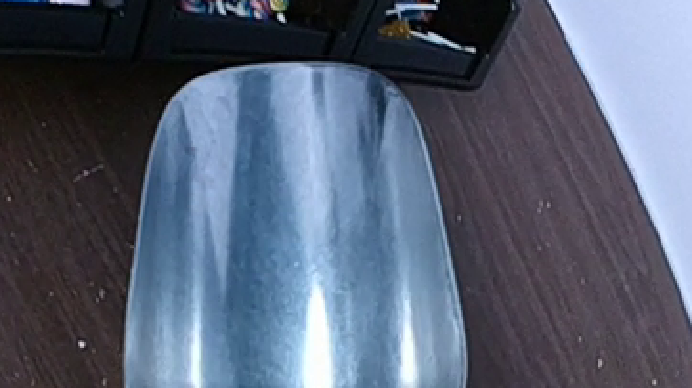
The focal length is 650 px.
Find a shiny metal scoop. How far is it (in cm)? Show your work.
Pixel: (299, 337)
Edge pixels: (127, 366), (465, 366)
Size in the image = 465 − 127 = 338 px
Physical size ≈ 5.6 cm
Distance = focal length × physical size ÷ size in the image = 650 × 5.6 ÷ 338 = 10.8 cm
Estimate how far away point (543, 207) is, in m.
0.486
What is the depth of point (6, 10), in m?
0.240
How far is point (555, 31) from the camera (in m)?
0.562
